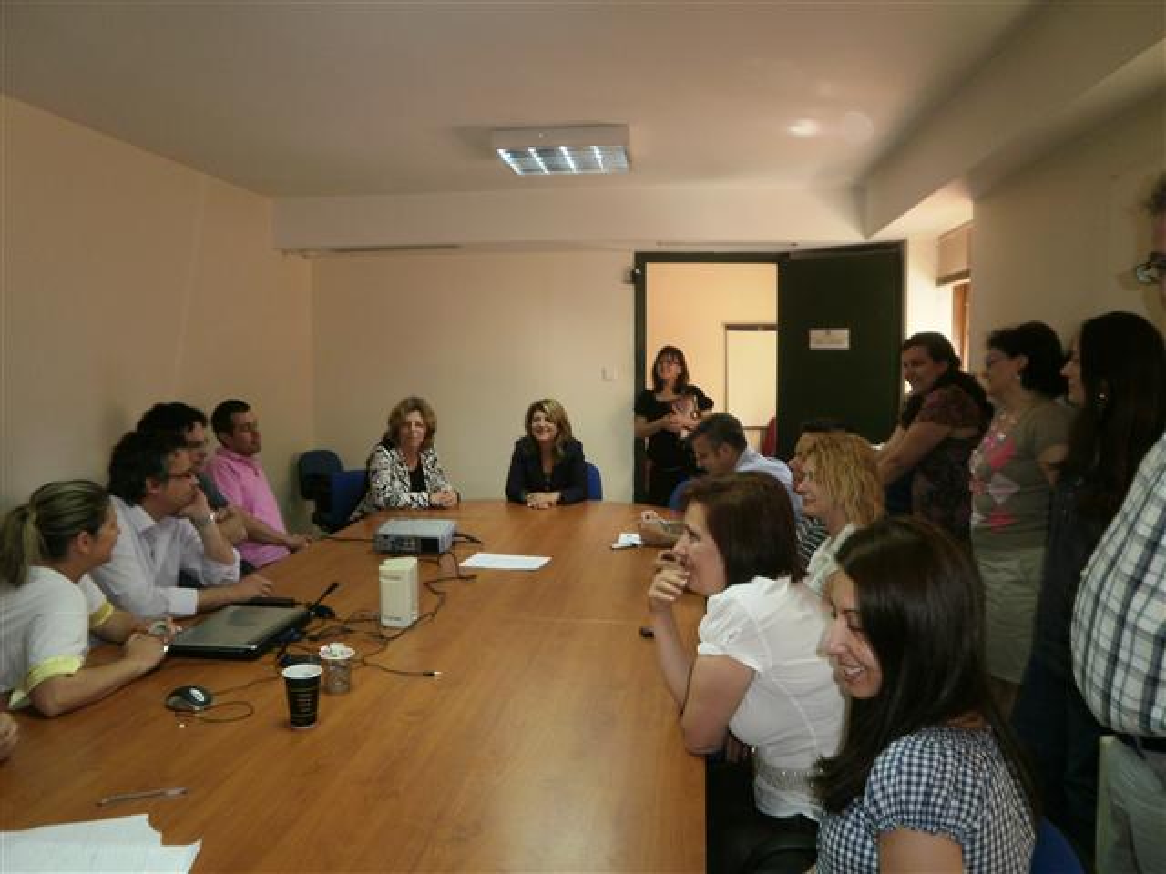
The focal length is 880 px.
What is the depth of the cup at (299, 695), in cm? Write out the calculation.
Endpoints: (302, 662), (302, 729)
Actual size ≈ 14.5 cm
Apparent size = 729 - 662 = 67 px
Distance from the camera = focal length × actual size / apparent size = 880 × 14.5 / 67 = 190.4 cm
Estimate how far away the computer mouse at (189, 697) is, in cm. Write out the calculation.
Endpoints: (165, 699), (213, 699)
Actual size ≈ 11.1 cm
Apparent size = 213 - 165 = 48 px
Distance from the camera = focal length × actual size / apparent size = 880 × 11.1 / 48 = 203.5 cm
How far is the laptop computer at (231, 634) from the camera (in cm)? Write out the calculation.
Endpoints: (169, 651), (309, 612)
Actual size ≈ 40.2 cm
Apparent size = √((309 - 169)² + (651 - 612)²) = 145 px
Distance from the camera = focal length × actual size / apparent size = 880 × 40.2 / 145 = 244.0 cm
